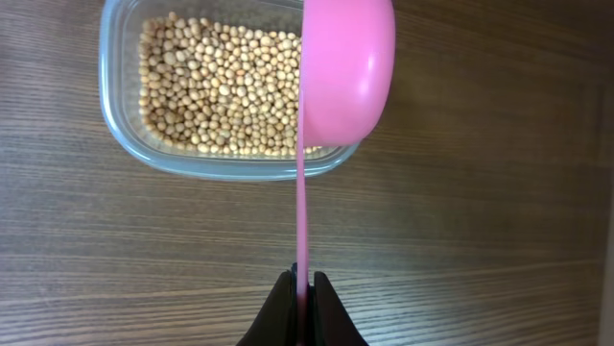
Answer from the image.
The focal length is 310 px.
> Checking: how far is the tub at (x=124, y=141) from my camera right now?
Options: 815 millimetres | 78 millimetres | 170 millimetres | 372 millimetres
170 millimetres
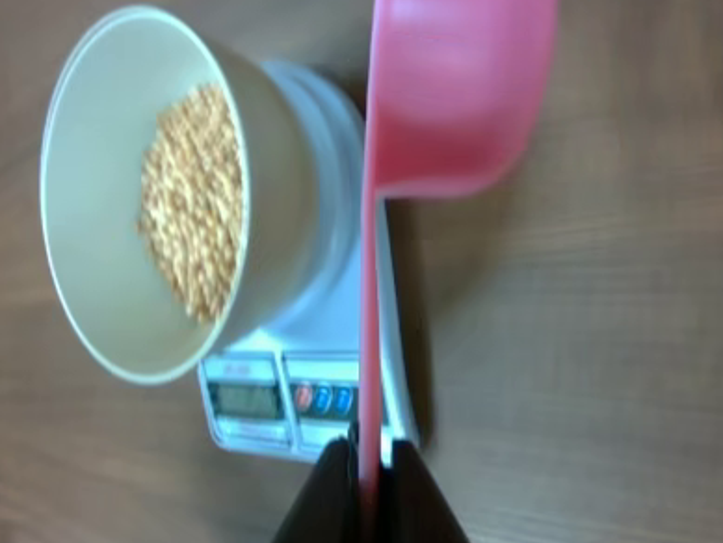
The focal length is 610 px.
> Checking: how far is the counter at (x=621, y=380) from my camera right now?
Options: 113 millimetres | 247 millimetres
247 millimetres
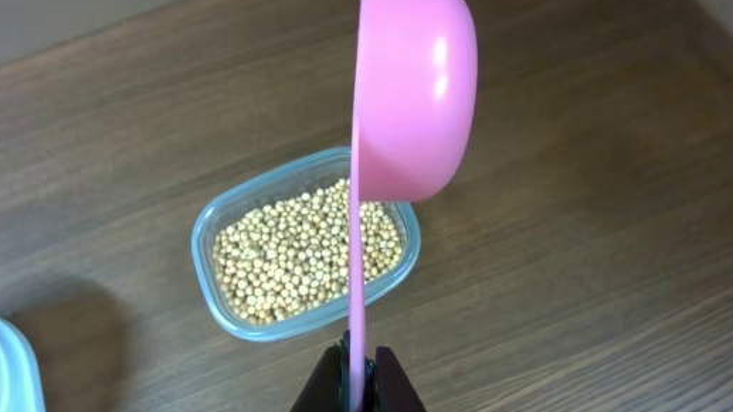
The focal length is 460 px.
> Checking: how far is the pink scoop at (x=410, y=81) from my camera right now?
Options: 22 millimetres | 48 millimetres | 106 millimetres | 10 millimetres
106 millimetres
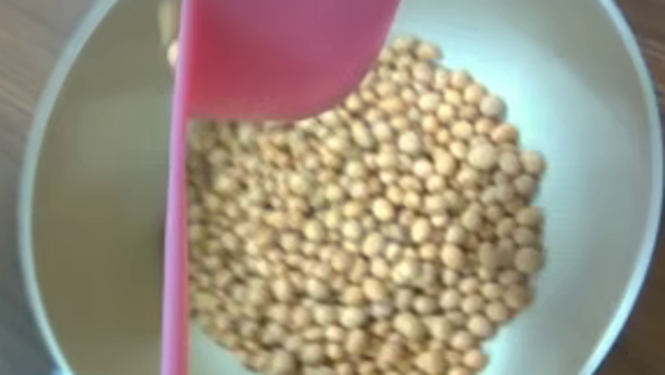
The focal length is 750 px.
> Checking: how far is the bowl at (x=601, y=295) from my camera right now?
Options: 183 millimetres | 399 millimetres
183 millimetres
